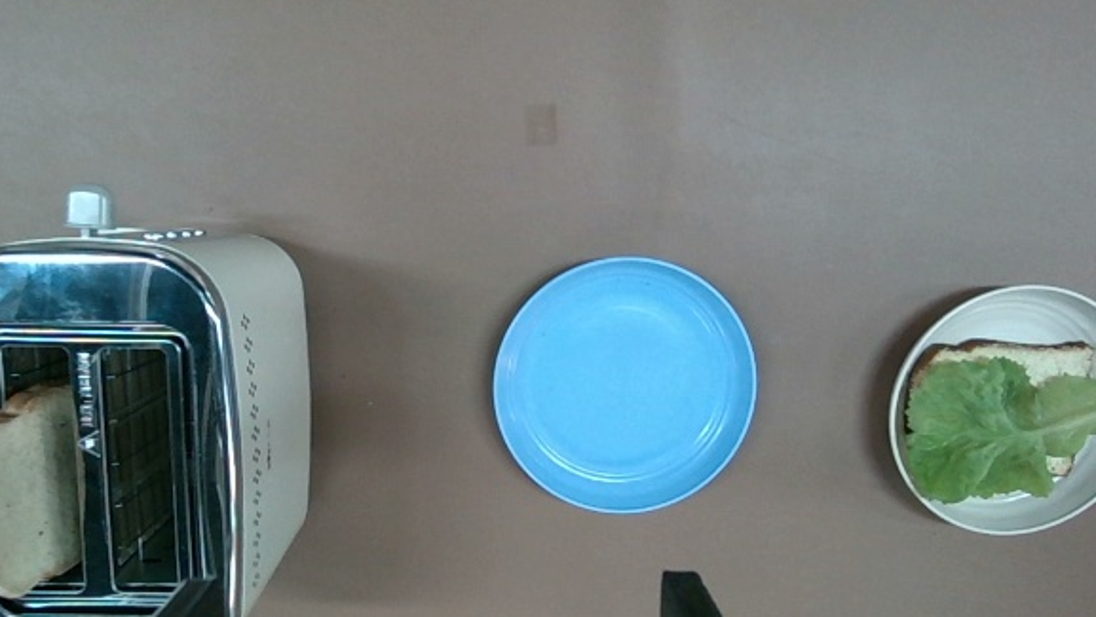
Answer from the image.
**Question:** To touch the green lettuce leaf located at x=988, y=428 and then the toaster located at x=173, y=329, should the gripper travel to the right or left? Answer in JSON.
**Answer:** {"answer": "left"}

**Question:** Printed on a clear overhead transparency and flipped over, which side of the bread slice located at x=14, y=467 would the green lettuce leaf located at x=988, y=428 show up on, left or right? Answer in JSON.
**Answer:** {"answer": "left"}

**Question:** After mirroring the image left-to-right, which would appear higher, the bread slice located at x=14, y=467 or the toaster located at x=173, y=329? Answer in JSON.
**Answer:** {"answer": "the toaster"}

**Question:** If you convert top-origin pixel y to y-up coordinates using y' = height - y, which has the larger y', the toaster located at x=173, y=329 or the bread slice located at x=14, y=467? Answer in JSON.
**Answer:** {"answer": "the toaster"}

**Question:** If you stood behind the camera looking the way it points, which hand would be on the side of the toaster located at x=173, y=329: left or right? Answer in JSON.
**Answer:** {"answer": "left"}

